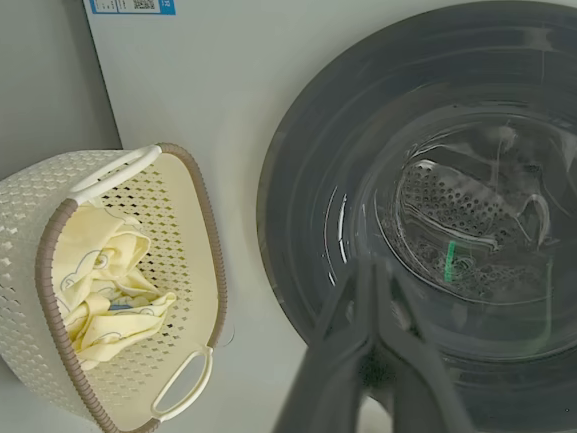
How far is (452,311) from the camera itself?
1.867 feet

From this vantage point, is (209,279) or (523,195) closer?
(523,195)

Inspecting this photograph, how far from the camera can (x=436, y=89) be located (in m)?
0.413

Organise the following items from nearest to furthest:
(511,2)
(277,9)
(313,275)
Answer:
1. (511,2)
2. (277,9)
3. (313,275)

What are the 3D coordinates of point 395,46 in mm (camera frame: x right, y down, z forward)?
(87, -138, 386)

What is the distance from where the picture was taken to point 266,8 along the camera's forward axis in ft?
1.415

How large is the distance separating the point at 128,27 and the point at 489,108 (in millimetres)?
348

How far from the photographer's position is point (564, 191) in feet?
1.441

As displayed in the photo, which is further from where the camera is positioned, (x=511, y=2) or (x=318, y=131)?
(x=318, y=131)

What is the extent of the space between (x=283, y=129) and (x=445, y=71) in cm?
15.3

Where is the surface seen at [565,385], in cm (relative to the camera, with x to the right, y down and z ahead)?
(29.4, 18.2, 49.0)

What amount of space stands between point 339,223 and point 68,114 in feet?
1.079

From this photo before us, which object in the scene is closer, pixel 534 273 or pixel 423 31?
pixel 423 31

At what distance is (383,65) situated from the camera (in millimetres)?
402

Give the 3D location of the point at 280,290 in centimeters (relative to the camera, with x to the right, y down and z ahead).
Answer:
(-0.6, 8.2, 55.5)

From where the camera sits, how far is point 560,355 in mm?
489

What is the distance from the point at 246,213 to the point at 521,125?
0.302 meters

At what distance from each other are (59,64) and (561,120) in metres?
0.516

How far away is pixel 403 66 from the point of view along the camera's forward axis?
0.399 metres

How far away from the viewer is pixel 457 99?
16.48 inches

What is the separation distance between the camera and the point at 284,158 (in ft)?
1.546

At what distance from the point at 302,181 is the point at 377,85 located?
12.6cm

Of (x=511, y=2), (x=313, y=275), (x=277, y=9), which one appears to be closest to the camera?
(x=511, y=2)
